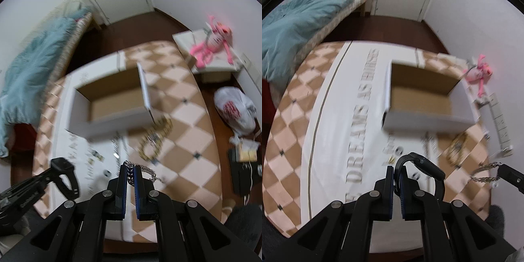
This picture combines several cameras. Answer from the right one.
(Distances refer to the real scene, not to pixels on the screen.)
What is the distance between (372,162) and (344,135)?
2.89 inches

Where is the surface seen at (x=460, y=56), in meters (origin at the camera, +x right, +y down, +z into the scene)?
(0.661, -0.757, 0.938)

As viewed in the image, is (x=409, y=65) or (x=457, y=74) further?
(x=457, y=74)

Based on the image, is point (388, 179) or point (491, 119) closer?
point (388, 179)

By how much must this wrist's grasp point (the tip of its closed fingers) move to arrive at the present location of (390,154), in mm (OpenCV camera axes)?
(-6, 1, 95)

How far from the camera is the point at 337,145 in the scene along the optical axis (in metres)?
0.211

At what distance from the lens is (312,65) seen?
0.269 m

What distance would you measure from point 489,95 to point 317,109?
100.1cm

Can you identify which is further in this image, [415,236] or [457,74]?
[457,74]

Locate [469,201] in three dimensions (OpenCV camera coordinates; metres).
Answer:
(0.178, 0.162, 0.213)

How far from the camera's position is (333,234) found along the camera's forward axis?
0.041 meters

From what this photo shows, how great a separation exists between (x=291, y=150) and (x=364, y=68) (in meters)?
0.259

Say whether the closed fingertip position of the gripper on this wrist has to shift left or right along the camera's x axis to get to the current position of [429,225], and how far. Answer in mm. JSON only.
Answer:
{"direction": "right", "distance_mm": 18}

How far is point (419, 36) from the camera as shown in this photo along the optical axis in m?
1.294

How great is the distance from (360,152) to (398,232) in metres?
0.169

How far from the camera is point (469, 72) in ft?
2.316

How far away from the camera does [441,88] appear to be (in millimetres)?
287

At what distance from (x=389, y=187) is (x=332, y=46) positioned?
0.447m

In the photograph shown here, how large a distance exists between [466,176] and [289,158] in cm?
38.4

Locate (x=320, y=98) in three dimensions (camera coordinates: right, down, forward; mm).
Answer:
(-163, -74, 237)

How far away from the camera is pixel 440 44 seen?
1.228m

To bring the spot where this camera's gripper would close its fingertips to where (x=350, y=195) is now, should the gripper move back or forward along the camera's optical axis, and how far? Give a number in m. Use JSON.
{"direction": "forward", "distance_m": 0.055}

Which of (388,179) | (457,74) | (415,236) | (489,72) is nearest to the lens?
(388,179)

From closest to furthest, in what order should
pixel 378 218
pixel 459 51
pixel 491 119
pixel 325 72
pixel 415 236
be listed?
pixel 378 218
pixel 415 236
pixel 325 72
pixel 491 119
pixel 459 51

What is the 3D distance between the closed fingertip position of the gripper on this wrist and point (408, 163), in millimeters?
100

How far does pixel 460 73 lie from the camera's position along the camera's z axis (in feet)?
1.214

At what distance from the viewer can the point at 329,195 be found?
17.5cm
